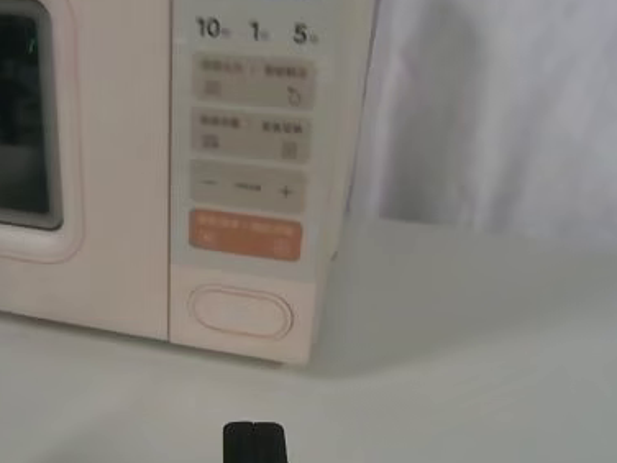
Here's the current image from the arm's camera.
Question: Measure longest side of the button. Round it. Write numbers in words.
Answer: two inches

